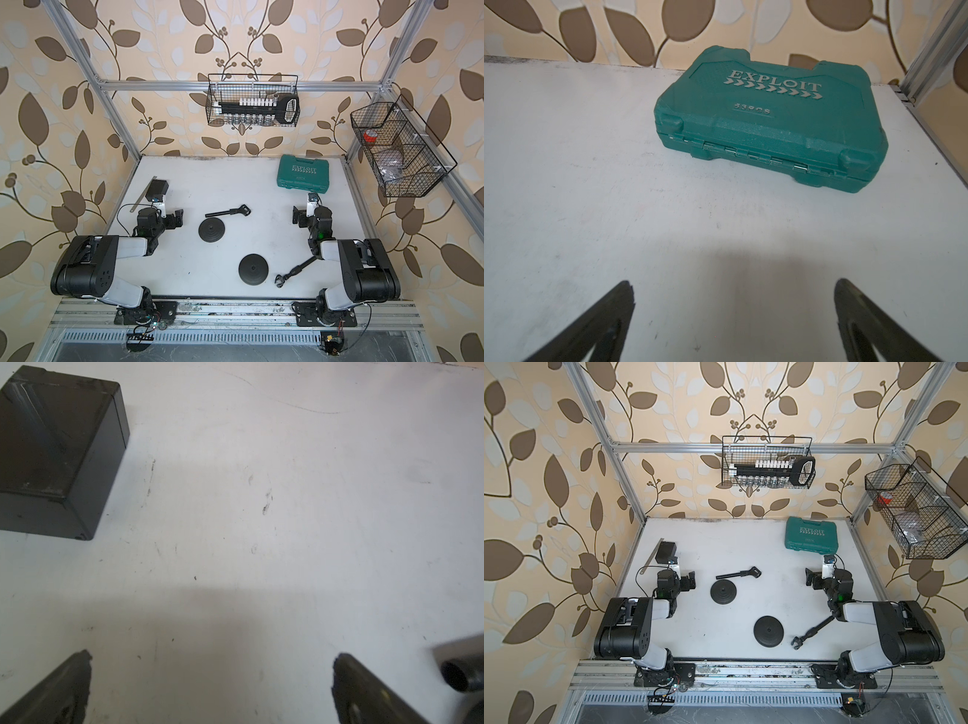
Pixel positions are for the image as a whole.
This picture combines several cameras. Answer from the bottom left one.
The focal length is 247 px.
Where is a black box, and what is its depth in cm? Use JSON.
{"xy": [32, 452], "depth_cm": 14.2}
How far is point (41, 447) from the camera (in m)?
0.144
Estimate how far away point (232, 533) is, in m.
0.179
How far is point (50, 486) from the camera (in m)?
0.131
